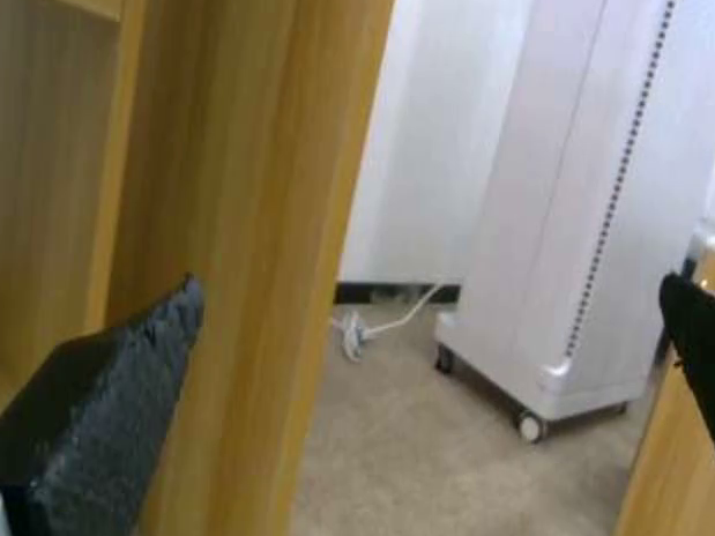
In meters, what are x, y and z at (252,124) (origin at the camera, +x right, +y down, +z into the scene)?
(-0.089, -0.092, 0.493)

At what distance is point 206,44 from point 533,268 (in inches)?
31.31

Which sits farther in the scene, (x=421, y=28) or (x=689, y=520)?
(x=421, y=28)

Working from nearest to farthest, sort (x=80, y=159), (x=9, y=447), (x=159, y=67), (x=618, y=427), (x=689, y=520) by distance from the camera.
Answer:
(x=9, y=447), (x=80, y=159), (x=159, y=67), (x=689, y=520), (x=618, y=427)

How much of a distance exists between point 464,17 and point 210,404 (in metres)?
1.219

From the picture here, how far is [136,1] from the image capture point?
0.441m

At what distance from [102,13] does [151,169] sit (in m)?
0.201

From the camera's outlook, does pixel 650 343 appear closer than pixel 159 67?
No

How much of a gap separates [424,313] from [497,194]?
1.732 ft

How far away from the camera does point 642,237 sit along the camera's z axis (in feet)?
3.769

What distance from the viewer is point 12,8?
61.6 cm

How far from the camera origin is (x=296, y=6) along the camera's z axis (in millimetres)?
453

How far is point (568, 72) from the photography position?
1.083 meters

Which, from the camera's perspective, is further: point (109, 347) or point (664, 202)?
point (664, 202)

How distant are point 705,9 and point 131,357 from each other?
122.5 centimetres

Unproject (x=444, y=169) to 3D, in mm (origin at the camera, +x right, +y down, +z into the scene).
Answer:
(257, -214, 1636)

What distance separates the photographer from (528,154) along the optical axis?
1.155 metres

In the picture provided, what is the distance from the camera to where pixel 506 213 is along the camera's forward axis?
1.196 metres

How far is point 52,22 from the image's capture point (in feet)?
1.760

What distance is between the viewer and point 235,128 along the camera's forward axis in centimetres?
51.2

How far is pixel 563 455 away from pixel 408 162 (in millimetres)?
702

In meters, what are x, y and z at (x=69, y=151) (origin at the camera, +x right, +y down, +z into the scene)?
(-0.248, -0.075, 0.503)

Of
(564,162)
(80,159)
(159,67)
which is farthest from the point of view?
(564,162)
